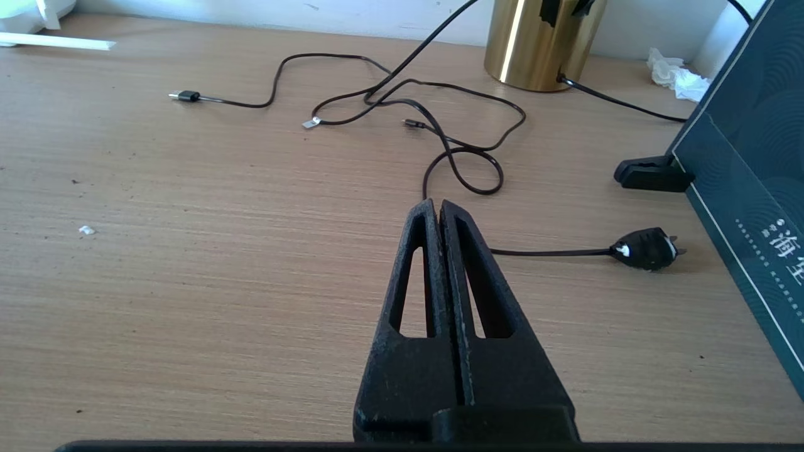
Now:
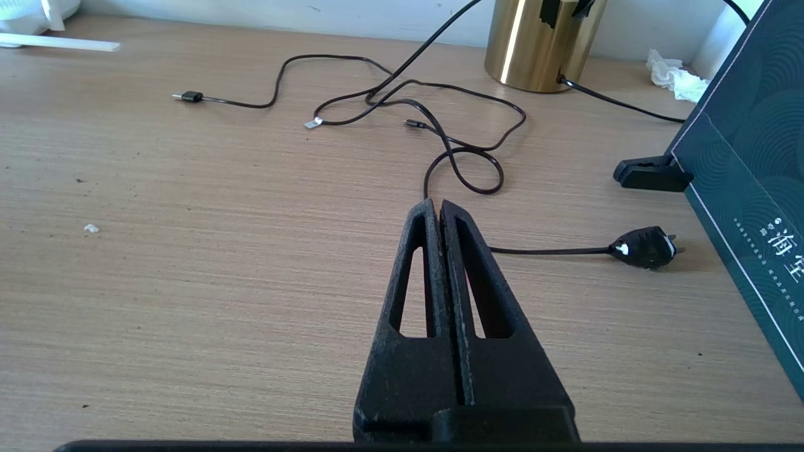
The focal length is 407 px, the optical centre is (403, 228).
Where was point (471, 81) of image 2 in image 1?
[470, 80]
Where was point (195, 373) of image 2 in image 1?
[191, 378]
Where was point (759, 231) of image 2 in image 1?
[761, 233]
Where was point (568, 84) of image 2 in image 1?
[568, 83]
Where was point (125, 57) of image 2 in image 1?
[122, 56]
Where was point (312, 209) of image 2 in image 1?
[310, 210]
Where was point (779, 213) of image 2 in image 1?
[782, 214]
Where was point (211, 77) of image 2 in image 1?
[209, 76]
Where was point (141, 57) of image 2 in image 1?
[137, 56]
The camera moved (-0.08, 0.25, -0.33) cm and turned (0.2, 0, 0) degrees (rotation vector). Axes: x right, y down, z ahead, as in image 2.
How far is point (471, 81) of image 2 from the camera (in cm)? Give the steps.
Same point in image 1: (470, 80)
Lens distortion: small
Without the rotation = (470, 80) rotated by (-0.2, 0, 0) degrees = (470, 82)
Disparity in x = 470 − 471 = -1 px, too small to triangulate
Depth by eye ≈ 54.5 cm
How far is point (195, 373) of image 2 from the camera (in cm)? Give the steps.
Same point in image 1: (191, 378)
Lens distortion: small
Without the rotation = (191, 378) rotated by (-0.2, 0, 0) degrees = (191, 380)
Disparity in y = 380 − 373 = 7 px, too small to triangulate
Depth by eye ≈ 25.4 cm
